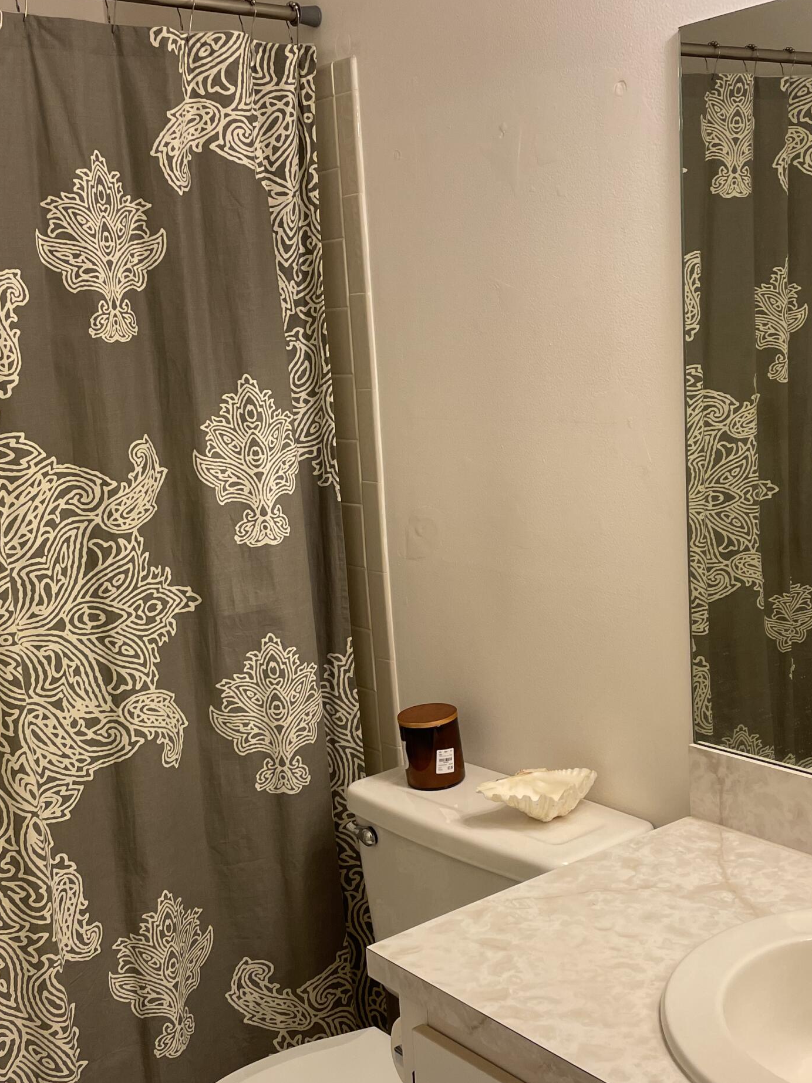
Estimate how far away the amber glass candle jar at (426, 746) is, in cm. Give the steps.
Edges: (424, 704), (437, 790)
True size ≈ 13.4 cm
Apparent size = √((437 - 424)² + (790 - 704)²) = 87 px
Focal length ≈ 1320 px
Depth = focal length · true size / apparent size = 1320 · 13.4 / 87 = 203.3 cm
